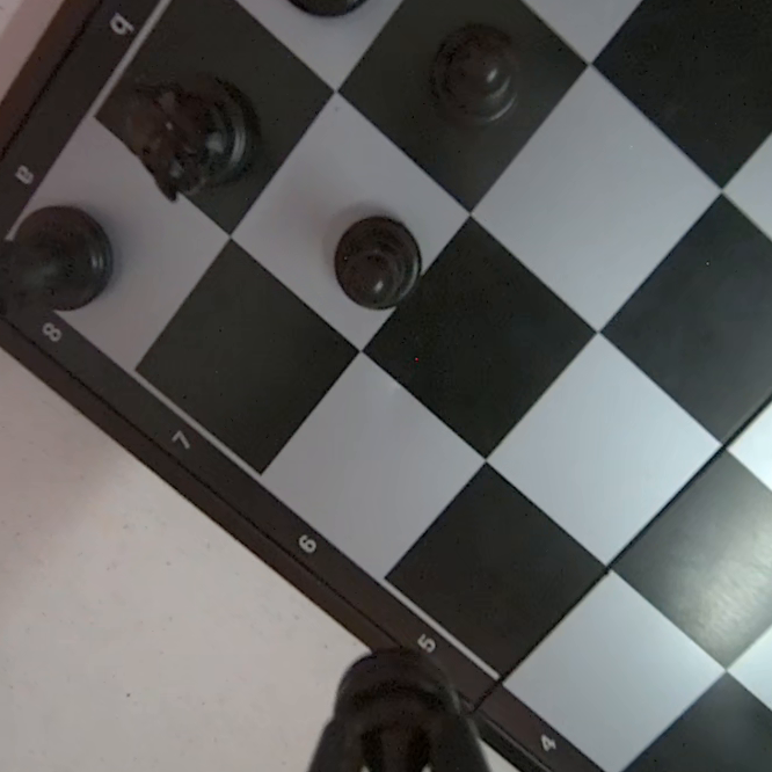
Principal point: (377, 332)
Prompt: If the camera's axes are x right, y up, z backward, what are the coordinates of the black plastic pawn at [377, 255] relative to the camera, in m?
Response: (-0.001, 0.012, -0.136)

